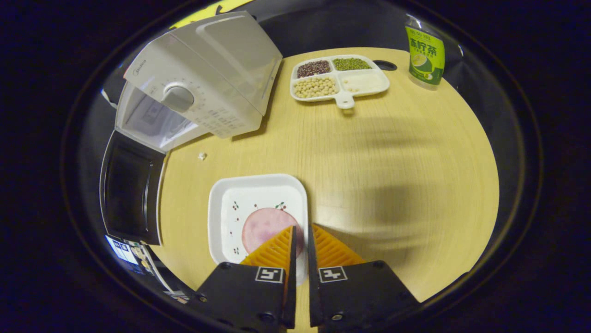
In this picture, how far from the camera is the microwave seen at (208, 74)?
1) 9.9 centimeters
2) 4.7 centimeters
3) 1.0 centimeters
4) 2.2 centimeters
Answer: 1) 9.9 centimeters
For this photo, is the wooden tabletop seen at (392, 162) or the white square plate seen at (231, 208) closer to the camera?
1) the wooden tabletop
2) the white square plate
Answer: 1) the wooden tabletop
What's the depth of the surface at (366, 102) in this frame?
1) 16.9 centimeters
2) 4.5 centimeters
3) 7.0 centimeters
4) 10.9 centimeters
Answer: 1) 16.9 centimeters
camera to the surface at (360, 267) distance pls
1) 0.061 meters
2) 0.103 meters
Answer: 1) 0.061 meters
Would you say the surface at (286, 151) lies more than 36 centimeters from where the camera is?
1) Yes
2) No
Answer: 2) No
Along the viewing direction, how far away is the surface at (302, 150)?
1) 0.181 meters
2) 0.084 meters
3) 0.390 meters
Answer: 1) 0.181 meters
